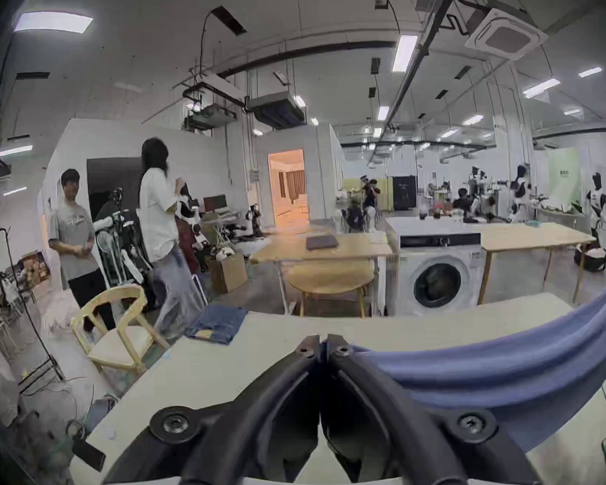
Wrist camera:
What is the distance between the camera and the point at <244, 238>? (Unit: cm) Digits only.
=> 390.8
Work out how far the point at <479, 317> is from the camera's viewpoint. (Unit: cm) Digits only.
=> 68.4
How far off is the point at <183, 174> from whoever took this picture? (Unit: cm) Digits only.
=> 437.6
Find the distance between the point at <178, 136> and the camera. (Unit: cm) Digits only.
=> 415.4
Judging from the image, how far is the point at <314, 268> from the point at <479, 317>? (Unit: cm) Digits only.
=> 142.7
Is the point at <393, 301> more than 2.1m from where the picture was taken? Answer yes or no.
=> No
